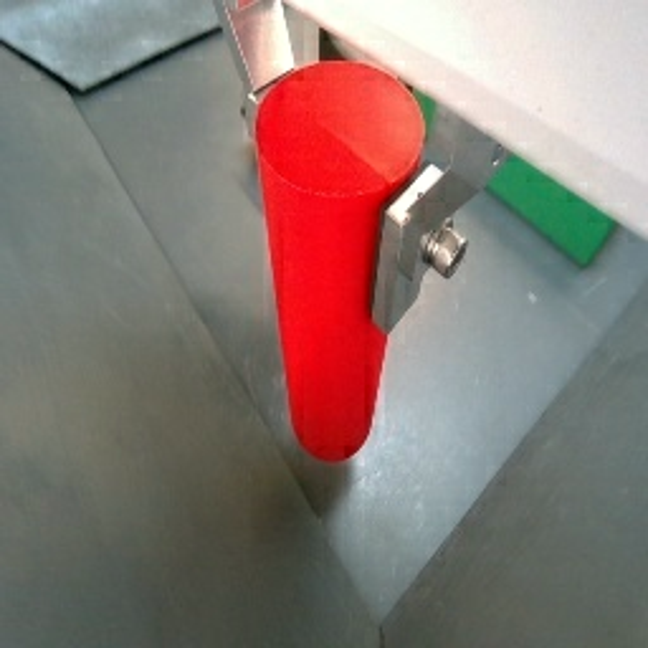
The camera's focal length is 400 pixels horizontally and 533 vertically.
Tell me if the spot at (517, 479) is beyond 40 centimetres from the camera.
nope
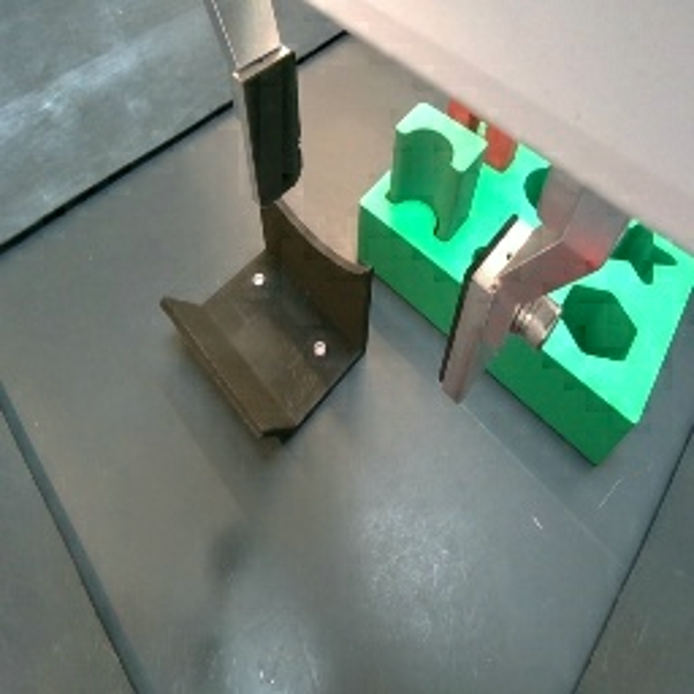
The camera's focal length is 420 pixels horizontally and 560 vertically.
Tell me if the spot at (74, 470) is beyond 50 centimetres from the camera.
nope
